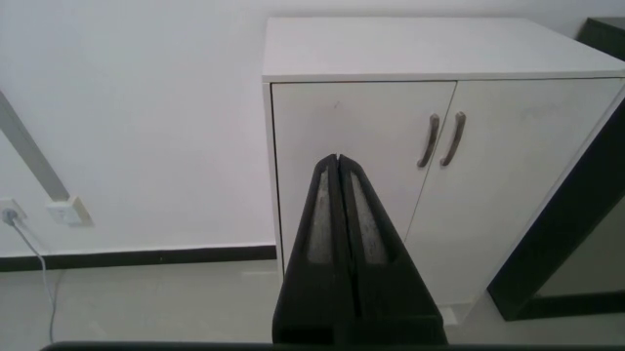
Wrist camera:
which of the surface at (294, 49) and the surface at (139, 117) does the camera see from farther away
the surface at (139, 117)

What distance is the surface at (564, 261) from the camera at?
roughly 66.7 centimetres

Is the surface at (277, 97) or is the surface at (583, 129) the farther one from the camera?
the surface at (583, 129)

